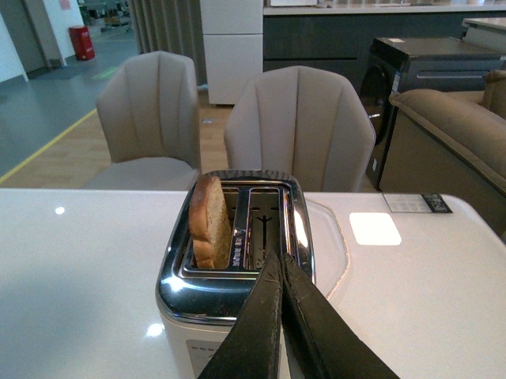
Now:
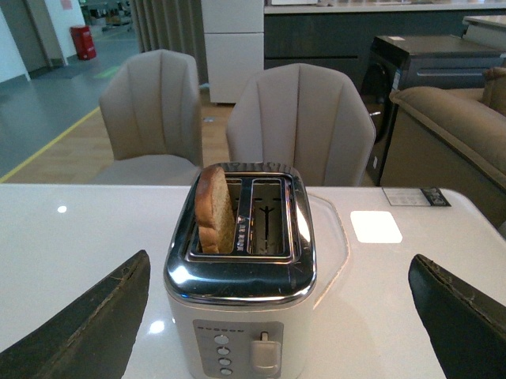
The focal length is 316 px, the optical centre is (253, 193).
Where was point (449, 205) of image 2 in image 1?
[451, 212]
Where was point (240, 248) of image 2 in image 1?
[236, 263]
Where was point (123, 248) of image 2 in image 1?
[118, 256]
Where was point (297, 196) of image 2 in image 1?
[296, 206]
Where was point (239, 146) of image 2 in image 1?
[237, 150]
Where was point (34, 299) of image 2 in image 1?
[25, 310]
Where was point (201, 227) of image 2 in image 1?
[195, 241]
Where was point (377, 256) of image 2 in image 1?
[377, 264]
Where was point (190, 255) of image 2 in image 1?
[184, 270]
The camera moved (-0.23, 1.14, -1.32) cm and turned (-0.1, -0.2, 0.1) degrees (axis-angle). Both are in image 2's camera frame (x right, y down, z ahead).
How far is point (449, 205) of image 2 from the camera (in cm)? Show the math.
In image 1: (451, 212)
Lens distortion: small
Corrected for the turn = (451, 212) rotated by (0.1, 0.2, -0.1) degrees = (453, 211)
Shift in y = 211 - 205 = 6 px, too small to triangulate
Depth ~ 69.7 cm
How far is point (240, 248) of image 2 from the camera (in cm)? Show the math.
In image 1: (236, 263)
Lens distortion: small
Corrected for the turn = (236, 263) rotated by (0.1, 0.2, -0.1) degrees = (237, 262)
Shift in y = 262 - 248 = 14 px
Pixels from centre = 262 - 193 = 69 px
Depth = (focal length * move down - pixels from centre * move ahead) / shift = (316 * 1.14 - 69 * (-1.32)) / 14 = (360.24 - (-91.08)) / 14 = 451.32 / 14 = 32.2 cm
